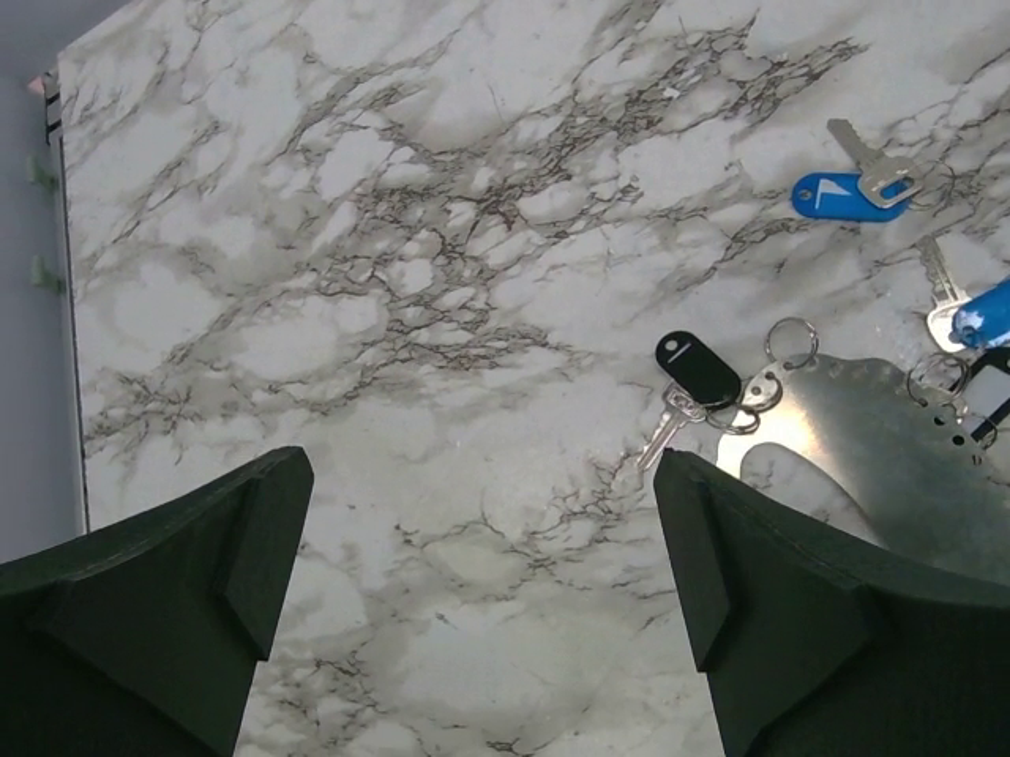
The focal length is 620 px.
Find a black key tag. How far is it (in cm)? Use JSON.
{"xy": [703, 374], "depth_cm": 28.8}
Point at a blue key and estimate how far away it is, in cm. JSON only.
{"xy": [822, 196], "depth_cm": 28.8}
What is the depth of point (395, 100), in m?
0.393
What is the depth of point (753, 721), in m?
0.095
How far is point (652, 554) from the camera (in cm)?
29.4
